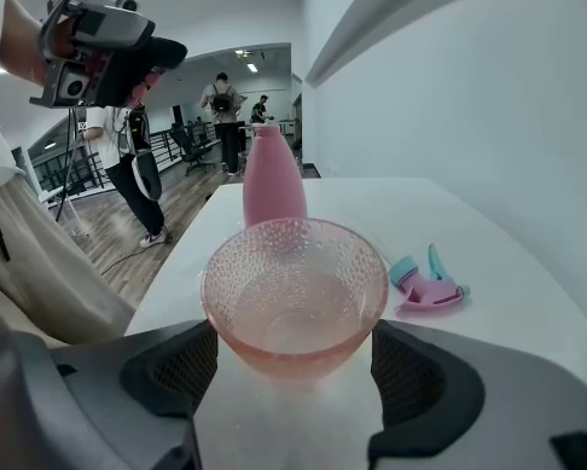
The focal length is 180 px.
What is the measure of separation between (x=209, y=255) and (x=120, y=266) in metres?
1.83

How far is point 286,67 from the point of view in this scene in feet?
12.90

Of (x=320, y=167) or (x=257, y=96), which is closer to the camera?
(x=320, y=167)

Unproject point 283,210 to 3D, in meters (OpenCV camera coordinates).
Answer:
(-0.011, -0.027, 0.202)

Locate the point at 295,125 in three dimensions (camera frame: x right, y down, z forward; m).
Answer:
(0.064, -3.217, 4.861)

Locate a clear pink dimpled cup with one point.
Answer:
(294, 296)

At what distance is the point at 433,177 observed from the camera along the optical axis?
50.9 centimetres

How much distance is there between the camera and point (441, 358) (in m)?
0.04

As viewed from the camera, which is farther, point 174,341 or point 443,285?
point 443,285

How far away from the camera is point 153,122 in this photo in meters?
3.87

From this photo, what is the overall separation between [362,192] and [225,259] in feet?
1.24

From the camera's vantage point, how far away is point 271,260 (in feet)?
0.40

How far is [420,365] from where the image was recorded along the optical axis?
47mm

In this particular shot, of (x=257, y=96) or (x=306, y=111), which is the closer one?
(x=306, y=111)

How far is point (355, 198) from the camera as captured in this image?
370 millimetres

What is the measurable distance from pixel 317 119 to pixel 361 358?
313.5 centimetres

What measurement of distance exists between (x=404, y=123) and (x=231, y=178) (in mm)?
2965

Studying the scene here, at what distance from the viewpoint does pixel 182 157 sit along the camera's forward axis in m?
3.31
